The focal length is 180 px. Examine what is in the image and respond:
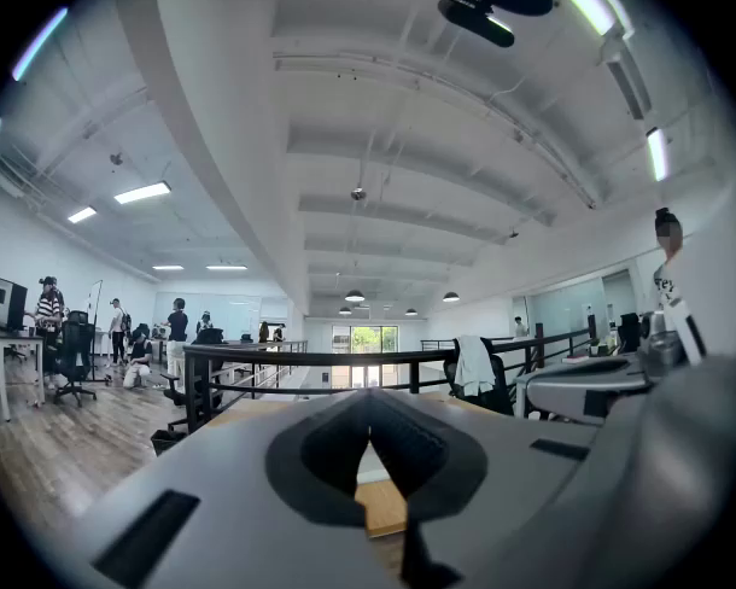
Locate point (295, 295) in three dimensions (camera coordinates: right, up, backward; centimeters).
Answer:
(-178.9, -1.2, -426.7)

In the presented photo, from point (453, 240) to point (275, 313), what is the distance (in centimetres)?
554.4

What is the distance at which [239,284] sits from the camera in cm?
485.6

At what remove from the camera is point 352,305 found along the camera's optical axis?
640.2cm

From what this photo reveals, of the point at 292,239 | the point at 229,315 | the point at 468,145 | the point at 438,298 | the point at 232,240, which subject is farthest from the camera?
the point at 438,298

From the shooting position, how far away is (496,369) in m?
1.078

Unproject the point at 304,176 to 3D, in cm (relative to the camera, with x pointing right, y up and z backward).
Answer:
(-107.4, 202.1, -270.6)

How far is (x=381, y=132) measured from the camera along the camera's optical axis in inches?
77.06

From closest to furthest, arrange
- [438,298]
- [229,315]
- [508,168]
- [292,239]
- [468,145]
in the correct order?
[468,145]
[508,168]
[292,239]
[229,315]
[438,298]

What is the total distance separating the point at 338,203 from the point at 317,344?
14.326ft

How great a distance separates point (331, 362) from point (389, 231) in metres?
3.911

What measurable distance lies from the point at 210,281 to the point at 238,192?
5.012m

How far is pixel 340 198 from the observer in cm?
330.9

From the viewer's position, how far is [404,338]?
6383 millimetres

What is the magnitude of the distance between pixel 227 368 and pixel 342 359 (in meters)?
1.593

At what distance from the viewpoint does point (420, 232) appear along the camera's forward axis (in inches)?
171.62

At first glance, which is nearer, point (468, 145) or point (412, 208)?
point (468, 145)

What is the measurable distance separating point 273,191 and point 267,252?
810mm

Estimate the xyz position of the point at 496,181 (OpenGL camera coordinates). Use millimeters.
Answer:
(2297, 2025, -2564)

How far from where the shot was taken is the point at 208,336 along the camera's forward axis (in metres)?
1.426

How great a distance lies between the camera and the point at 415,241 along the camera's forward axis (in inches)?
189.49

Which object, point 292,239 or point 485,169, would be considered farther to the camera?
point 292,239
